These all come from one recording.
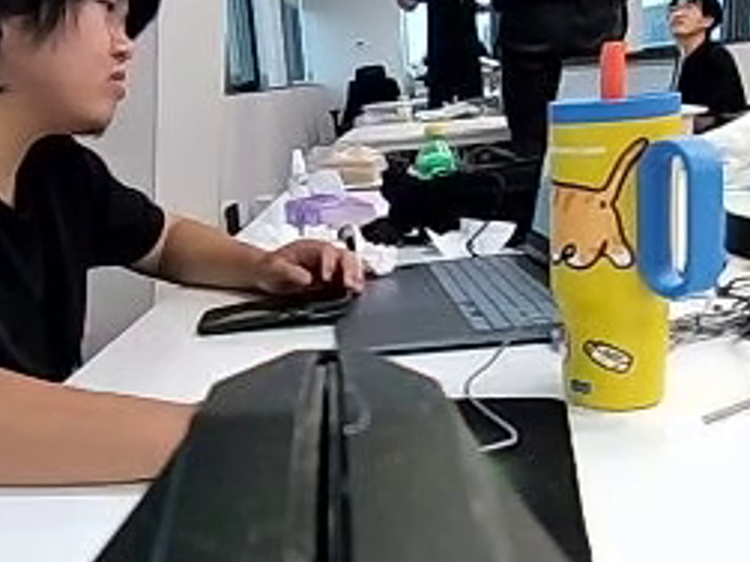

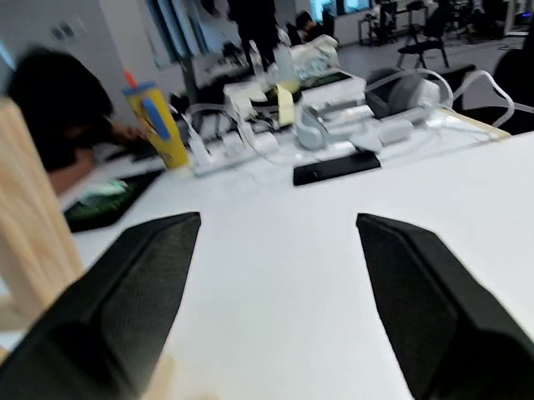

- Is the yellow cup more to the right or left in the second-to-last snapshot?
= right
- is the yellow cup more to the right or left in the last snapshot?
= left
